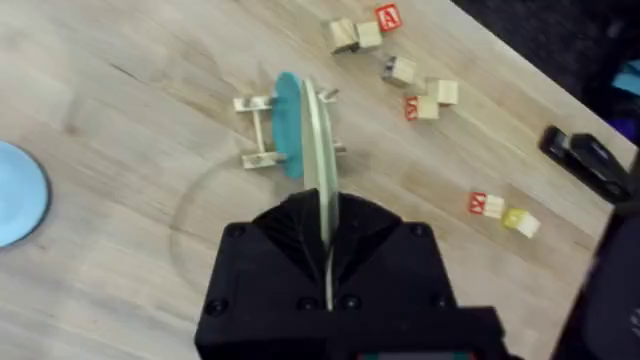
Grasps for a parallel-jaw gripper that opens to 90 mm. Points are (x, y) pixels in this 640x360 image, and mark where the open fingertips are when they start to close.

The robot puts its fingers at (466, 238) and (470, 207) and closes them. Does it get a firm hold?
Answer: No

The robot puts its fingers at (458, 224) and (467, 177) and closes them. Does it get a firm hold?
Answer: No

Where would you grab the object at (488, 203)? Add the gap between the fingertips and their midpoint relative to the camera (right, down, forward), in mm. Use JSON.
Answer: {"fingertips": [[475, 225], [487, 184]], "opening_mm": 64, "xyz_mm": [231, 44, 538]}

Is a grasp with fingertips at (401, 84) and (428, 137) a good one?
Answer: No

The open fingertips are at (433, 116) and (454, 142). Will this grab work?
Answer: No

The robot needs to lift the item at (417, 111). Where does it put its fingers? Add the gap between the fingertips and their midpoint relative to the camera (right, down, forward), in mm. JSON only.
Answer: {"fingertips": [[419, 80], [442, 117]], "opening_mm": 62, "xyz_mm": [149, -105, 510]}

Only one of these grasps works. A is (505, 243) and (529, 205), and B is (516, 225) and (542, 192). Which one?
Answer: A

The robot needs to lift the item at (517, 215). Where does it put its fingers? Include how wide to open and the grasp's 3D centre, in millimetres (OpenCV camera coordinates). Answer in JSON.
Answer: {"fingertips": [[509, 197], [519, 245]], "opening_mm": 78, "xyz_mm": [289, 72, 556]}

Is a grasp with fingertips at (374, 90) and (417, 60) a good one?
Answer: Yes

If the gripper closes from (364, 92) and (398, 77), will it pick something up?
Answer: No

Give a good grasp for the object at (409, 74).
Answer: [[373, 68], [417, 78]]

